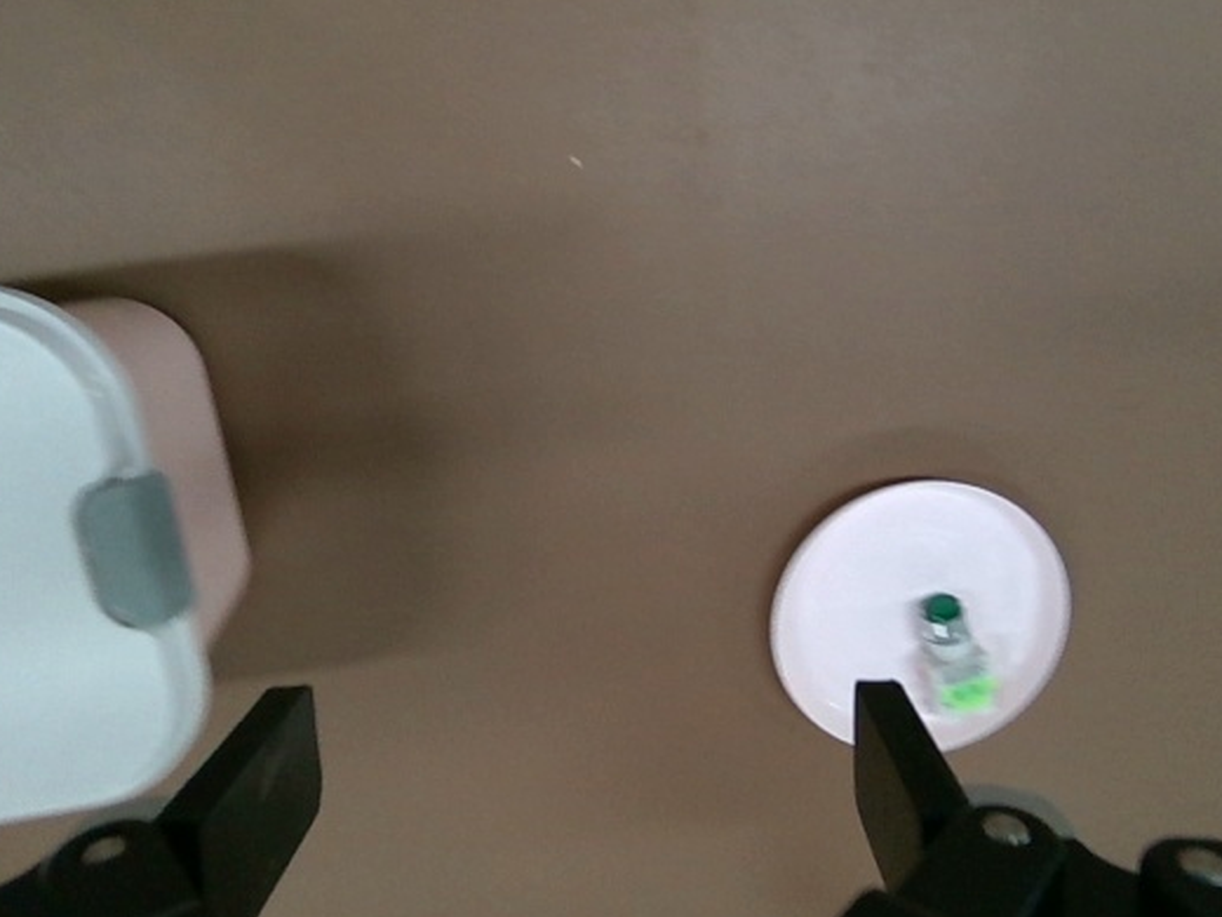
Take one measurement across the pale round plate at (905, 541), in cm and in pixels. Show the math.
True span ≈ 18.8 cm
Edge pixels: (775, 602), (1068, 624)
Span in pixels = √((1068 - 775)² + (624 - 602)²) = 294 px
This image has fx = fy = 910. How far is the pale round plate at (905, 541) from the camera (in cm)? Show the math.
Depth = focal length × true span / span in pixels = 910 × 18.8 / 294 = 58.2 cm
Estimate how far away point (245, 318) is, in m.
0.516
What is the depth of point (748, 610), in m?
0.572
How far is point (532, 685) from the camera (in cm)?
57.5
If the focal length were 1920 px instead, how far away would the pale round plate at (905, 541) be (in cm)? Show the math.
Depth = focal length × true span / span in pixels = 1920 × 18.8 / 294 = 122.8 cm
